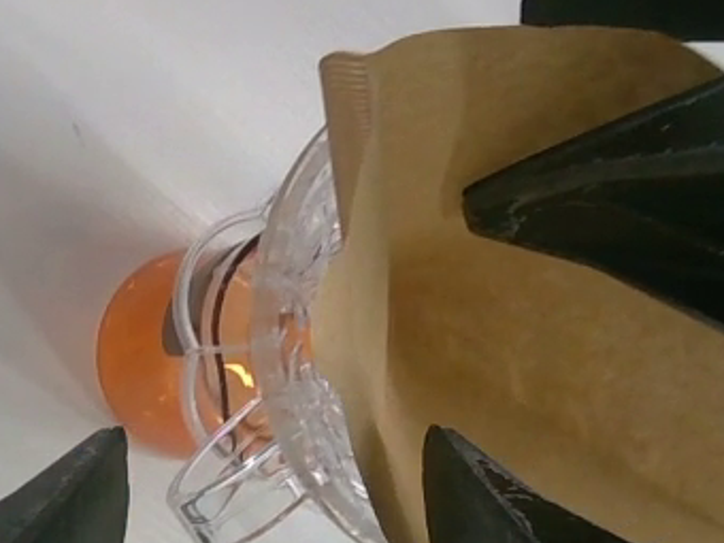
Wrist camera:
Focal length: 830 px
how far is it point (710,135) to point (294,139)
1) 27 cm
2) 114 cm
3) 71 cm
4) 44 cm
1)
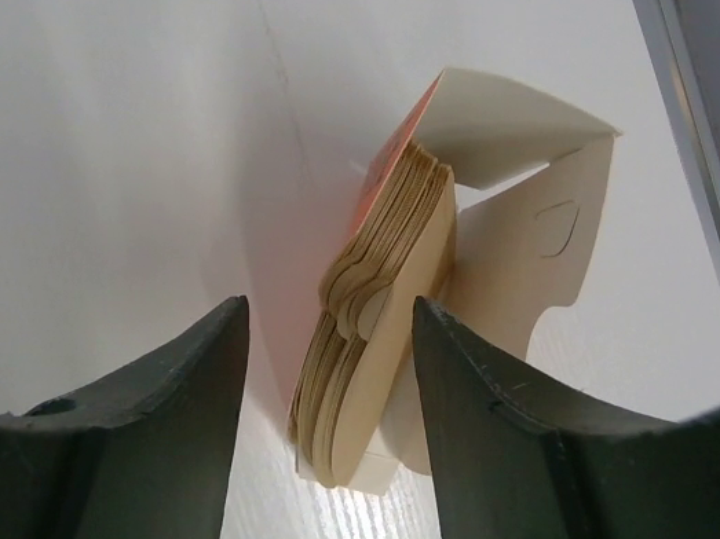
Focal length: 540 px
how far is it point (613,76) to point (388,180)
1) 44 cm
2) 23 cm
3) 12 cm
2)
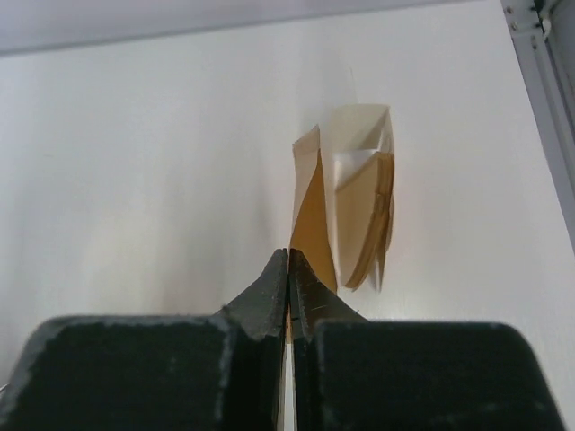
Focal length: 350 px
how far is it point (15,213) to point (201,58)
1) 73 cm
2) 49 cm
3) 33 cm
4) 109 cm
3)
